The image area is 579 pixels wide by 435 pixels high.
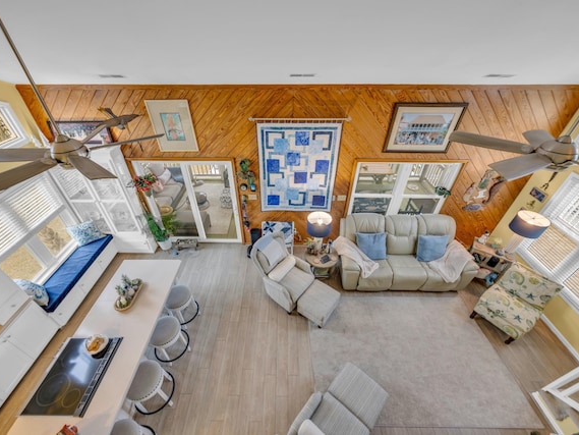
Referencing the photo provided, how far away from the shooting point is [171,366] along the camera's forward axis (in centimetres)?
335

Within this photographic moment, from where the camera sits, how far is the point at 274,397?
3.12 m

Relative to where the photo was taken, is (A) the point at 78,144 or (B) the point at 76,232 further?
(B) the point at 76,232

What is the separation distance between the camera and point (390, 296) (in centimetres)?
439

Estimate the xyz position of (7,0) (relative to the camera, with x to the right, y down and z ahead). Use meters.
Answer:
(-1.58, -1.21, 1.29)

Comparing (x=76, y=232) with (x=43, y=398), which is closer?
(x=43, y=398)

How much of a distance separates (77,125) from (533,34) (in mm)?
5588

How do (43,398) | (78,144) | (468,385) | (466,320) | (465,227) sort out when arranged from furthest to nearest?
1. (465,227)
2. (466,320)
3. (468,385)
4. (43,398)
5. (78,144)

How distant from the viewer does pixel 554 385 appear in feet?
10.0

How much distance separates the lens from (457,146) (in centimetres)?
424

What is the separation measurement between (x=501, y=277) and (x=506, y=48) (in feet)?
11.4

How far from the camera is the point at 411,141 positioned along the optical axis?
13.6ft

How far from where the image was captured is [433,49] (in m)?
2.14

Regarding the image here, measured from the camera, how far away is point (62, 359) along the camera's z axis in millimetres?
2621

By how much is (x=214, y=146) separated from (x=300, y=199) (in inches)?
73.0

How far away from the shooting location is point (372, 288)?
4.36 metres

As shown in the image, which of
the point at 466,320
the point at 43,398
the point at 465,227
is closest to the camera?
the point at 43,398

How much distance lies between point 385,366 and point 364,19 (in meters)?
3.92

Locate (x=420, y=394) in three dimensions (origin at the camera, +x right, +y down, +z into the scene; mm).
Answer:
(1664, 2263, 3217)

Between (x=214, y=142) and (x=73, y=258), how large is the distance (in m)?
3.27

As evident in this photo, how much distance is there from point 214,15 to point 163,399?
405cm

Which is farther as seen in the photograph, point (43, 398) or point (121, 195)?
point (121, 195)

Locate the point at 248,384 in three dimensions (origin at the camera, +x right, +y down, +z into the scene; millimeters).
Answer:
(-553, 2213, 3219)
